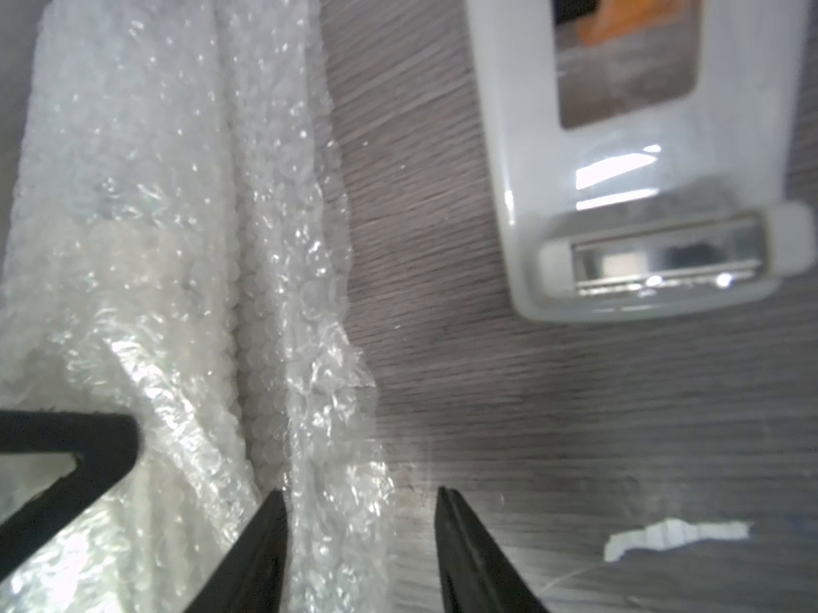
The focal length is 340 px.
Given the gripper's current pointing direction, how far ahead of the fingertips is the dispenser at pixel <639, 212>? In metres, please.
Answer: 0.008 m
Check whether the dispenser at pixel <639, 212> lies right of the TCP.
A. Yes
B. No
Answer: A
